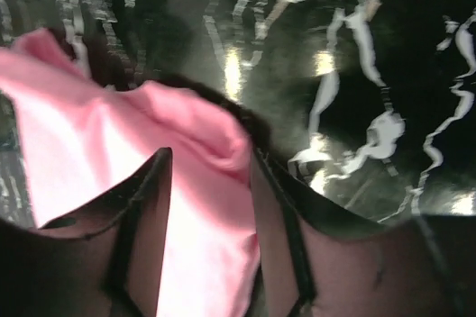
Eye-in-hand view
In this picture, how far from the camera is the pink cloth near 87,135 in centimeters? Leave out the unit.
21.4
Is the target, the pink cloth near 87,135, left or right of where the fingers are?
left
